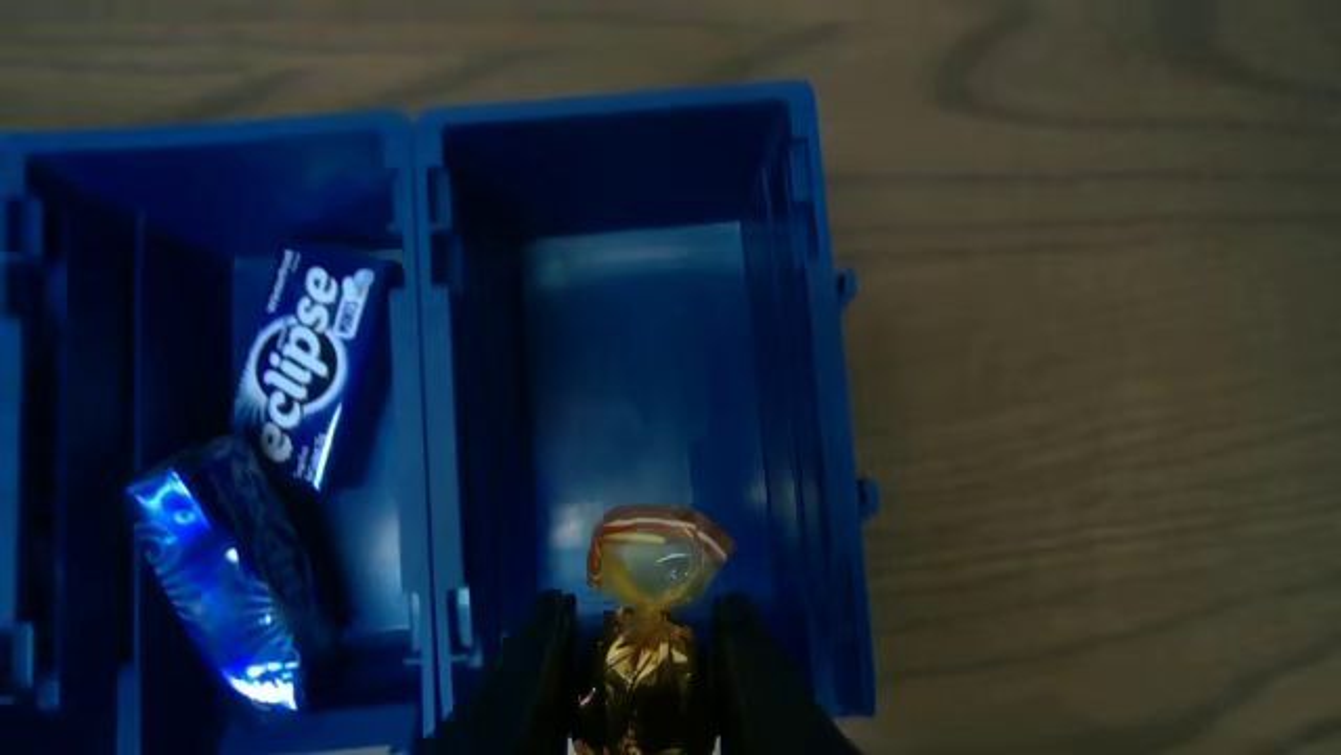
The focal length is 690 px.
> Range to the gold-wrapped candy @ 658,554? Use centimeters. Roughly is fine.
10
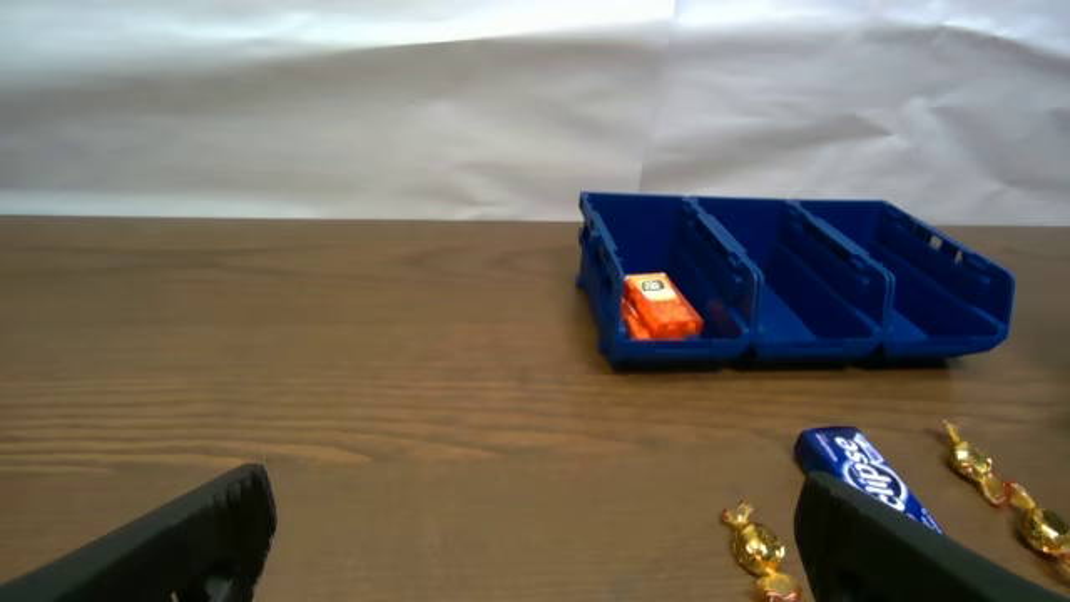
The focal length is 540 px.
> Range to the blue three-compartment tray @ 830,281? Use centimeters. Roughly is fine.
44
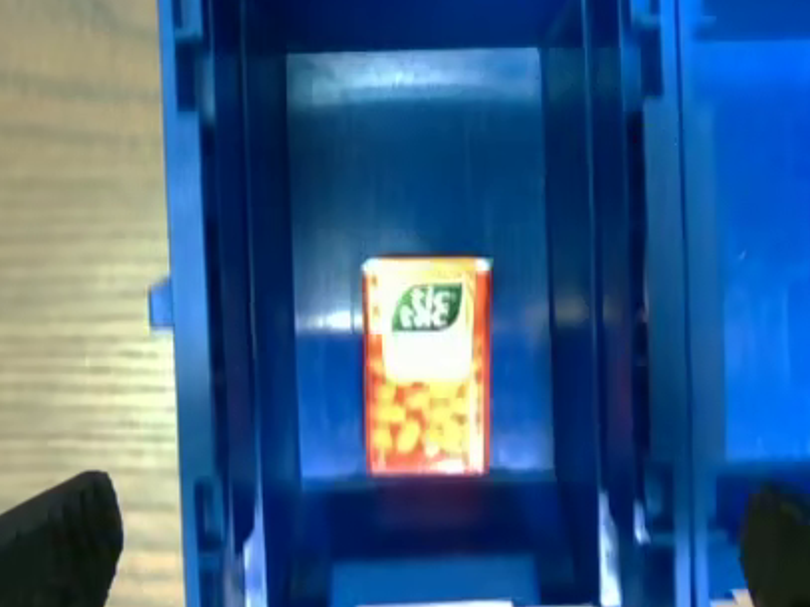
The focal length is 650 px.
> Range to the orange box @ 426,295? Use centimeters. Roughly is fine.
17
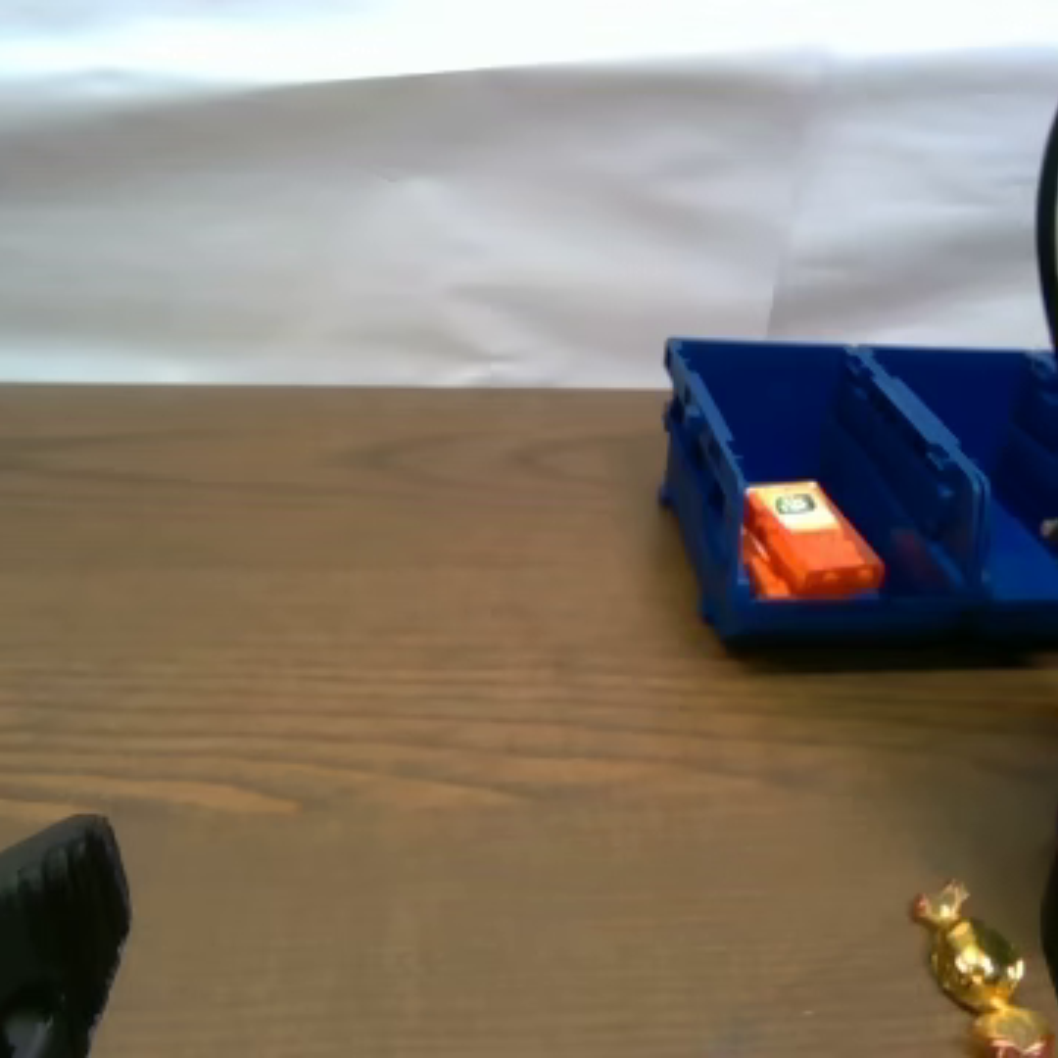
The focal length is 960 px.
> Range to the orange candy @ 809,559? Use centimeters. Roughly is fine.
39
